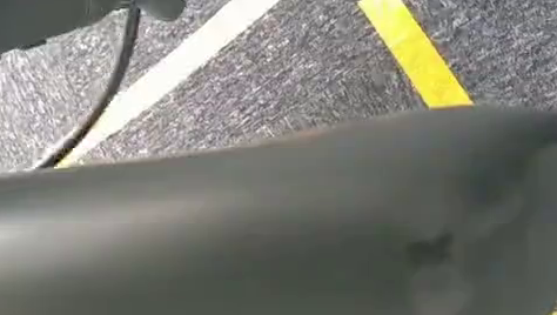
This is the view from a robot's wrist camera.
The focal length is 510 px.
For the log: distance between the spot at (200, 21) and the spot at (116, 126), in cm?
20.0 centimeters
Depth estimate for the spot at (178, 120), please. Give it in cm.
68.4 centimeters
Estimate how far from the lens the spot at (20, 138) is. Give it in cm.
78.7 centimeters
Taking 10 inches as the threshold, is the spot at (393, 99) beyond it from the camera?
yes
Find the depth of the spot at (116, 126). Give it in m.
0.716 meters
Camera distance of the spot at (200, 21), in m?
0.649 meters
